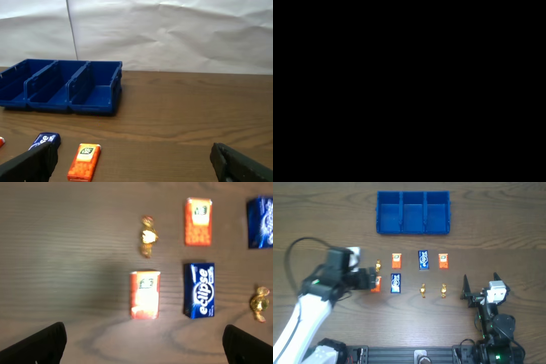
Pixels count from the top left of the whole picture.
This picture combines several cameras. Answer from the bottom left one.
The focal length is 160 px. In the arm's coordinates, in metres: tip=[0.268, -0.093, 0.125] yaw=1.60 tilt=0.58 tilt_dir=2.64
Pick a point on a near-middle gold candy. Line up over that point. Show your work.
Near-middle gold candy: at (259, 302)
Where the gripper would land: (117, 301)
Offset right in the picture ≈ 0.232 m
Offset up in the picture ≈ -0.006 m
Picture right, in the arm's axes = (cos(yaw), sin(yaw)) = (cos(1.60), sin(1.60)) = (-0.029, 1.000)
Picture up, in the arm's axes = (-sin(yaw), cos(yaw)) = (-1.000, -0.029)
Move = offset right × picture right + offset up × picture up = 0.232 × (-0.029, 1.000) + (-0.006) × (-1.000, -0.029) = (-0.001, 0.232) m
New position = tip + move = (0.268, -0.093) + (-0.001, 0.232) = (0.267, 0.139) m
Length of the move = √((-0.001)² + 0.232²) = 0.232 m
Lined up before the move (within 0.02 m)? 0.232 ≥ 0.02, so no
